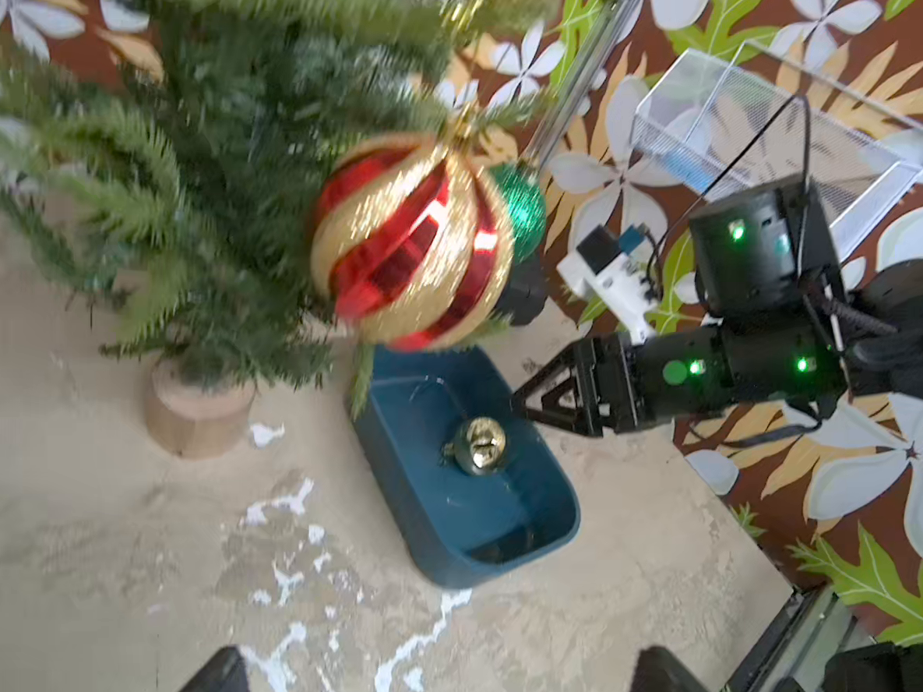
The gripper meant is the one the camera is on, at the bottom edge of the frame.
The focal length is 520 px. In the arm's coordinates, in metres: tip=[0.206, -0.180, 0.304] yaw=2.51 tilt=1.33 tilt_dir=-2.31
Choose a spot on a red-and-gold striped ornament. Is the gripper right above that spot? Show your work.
Red-and-gold striped ornament: at (412, 243)
Spot straight below the gripper: below the image
Error right in the image ≈ -0.017 m
Error up in the image ≈ 0.119 m
Image right, in the arm's axes = (cos(yaw), sin(yaw)) = (cos(2.51), sin(2.51)) = (-0.807, 0.590)
Image up, in the arm's axes = (-sin(yaw), cos(yaw)) = (-0.590, -0.807)
Move = error right × image right + error up × image up = -0.017 × (-0.807, 0.590) + 0.119 × (-0.590, -0.807) = (-0.056, -0.106) m
New position = tip + move = (0.206, -0.180) + (-0.056, -0.106) = (0.150, -0.286) m
Distance to move = √((-0.056)² + (-0.106)²) = 0.120 m
Lined up (within 0.02 m)? 0.120 ≥ 0.02, so no
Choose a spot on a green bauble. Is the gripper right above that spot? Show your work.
Green bauble: at (516, 181)
Spot straight below the gripper: below the image
Error right in the image ≈ 0.048 m
Error up in the image ≈ 0.263 m
Image right, in the arm's axes = (cos(yaw), sin(yaw)) = (cos(2.51), sin(2.51)) = (-0.807, 0.590)
Image up, in the arm's axes = (-sin(yaw), cos(yaw)) = (-0.590, -0.807)
Move = error right × image right + error up × image up = 0.048 × (-0.807, 0.590) + 0.263 × (-0.590, -0.807) = (-0.194, -0.184) m
New position = tip + move = (0.206, -0.180) + (-0.194, -0.184) = (0.012, -0.364) m
Distance to move = √((-0.194)² + (-0.184)²) = 0.267 m
Lined up (within 0.02 m)? 0.267 ≥ 0.02, so no
